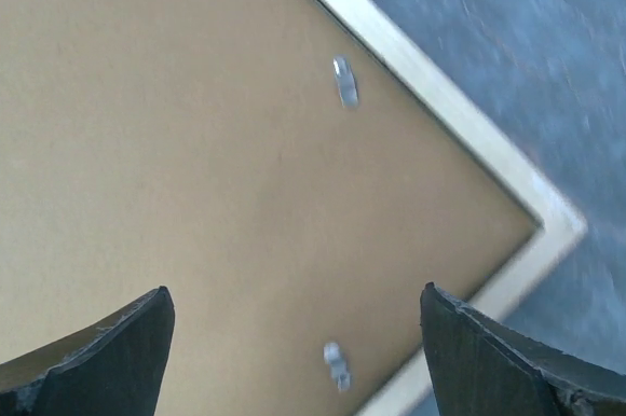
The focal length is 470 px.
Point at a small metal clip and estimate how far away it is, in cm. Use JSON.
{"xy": [332, 356], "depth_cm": 23.0}
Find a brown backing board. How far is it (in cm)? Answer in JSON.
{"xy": [113, 147], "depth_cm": 22.1}
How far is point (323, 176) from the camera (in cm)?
22.2
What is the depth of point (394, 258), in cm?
22.5
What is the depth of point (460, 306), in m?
0.121
